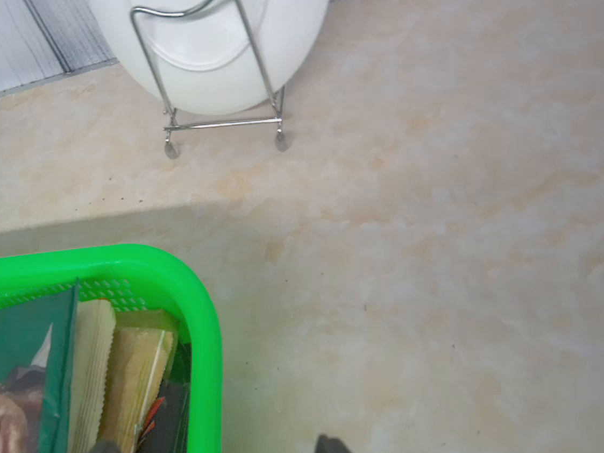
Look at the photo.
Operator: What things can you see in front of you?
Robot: I can see a white plate on a metal wire stand and a bright green basket holding several packets, all on a beige marbled surface.
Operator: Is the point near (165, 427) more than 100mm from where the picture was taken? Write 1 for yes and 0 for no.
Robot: 1
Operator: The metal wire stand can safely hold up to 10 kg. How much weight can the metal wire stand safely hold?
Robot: Up to 10 kg
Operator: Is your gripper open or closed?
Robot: I can't tell, because only small dark tips show at the bottom edge of the view.
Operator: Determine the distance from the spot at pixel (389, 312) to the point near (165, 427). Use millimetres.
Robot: Roughly 168mm in a straight line.
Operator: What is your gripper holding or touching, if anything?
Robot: Nothing that I can see
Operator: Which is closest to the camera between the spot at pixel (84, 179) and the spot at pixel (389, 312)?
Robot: The spot at pixel (389, 312), it seems.
